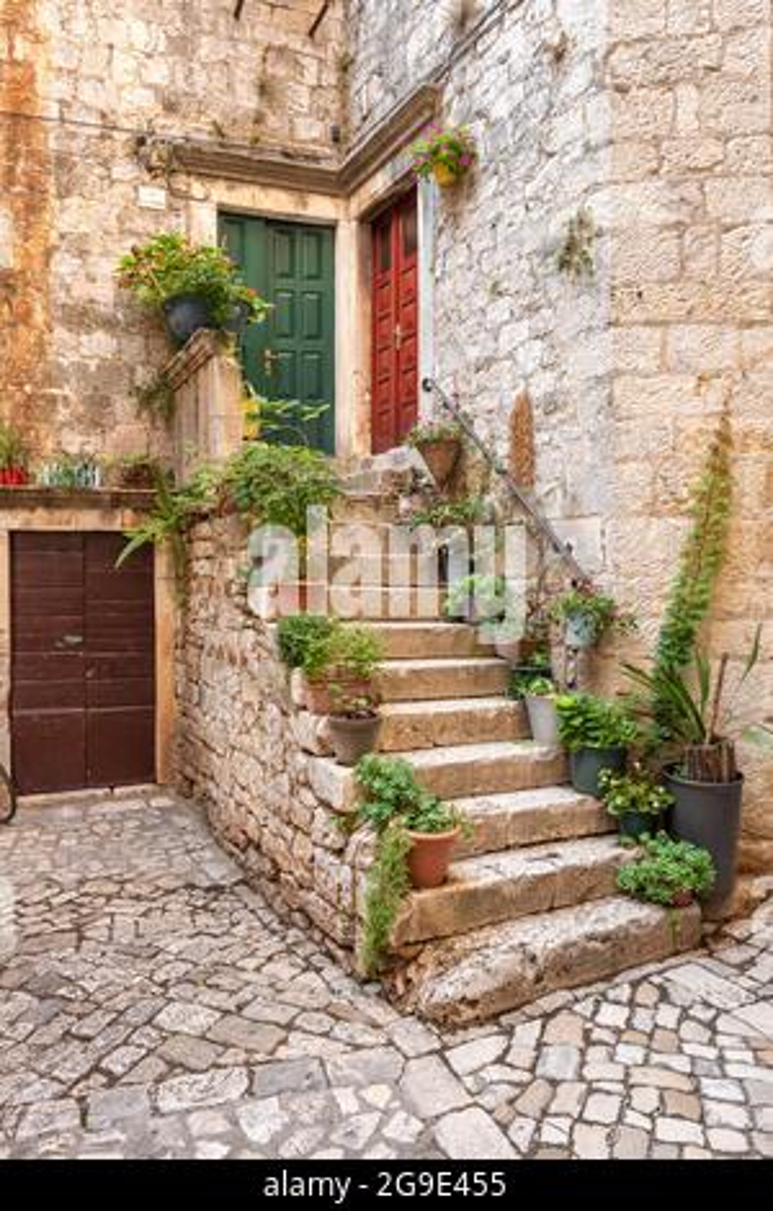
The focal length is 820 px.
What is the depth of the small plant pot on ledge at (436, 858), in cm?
321.3
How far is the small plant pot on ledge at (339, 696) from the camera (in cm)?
374.5
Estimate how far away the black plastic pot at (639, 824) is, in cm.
378.5
